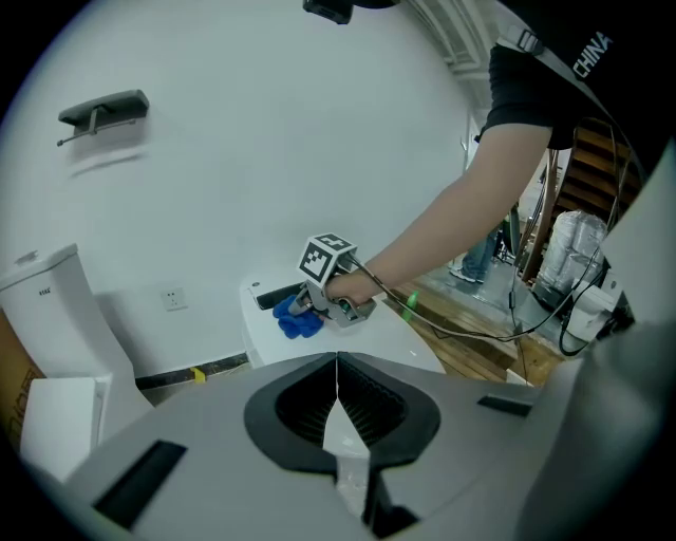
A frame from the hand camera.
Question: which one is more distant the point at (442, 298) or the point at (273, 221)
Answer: the point at (442, 298)

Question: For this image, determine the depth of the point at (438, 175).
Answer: 46.5 inches

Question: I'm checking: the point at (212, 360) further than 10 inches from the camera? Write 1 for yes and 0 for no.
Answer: 1

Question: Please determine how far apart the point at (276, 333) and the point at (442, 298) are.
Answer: 51.5 inches

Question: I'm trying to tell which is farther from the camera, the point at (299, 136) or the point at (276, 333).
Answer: the point at (299, 136)

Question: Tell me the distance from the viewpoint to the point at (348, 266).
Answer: 11.8 inches

